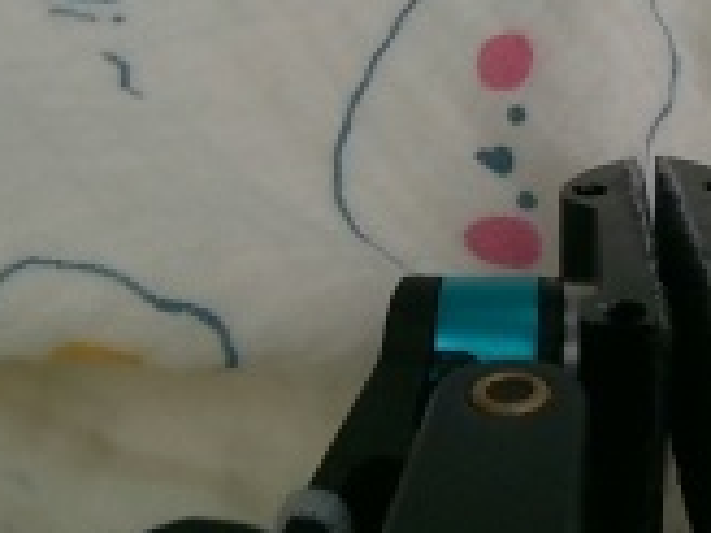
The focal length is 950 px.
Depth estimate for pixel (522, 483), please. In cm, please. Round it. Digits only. 6
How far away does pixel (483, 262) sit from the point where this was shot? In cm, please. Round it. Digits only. 12
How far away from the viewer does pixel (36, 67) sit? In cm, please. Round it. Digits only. 13
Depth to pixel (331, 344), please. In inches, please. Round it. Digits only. 4
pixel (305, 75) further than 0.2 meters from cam No.
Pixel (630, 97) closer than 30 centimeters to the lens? Yes.
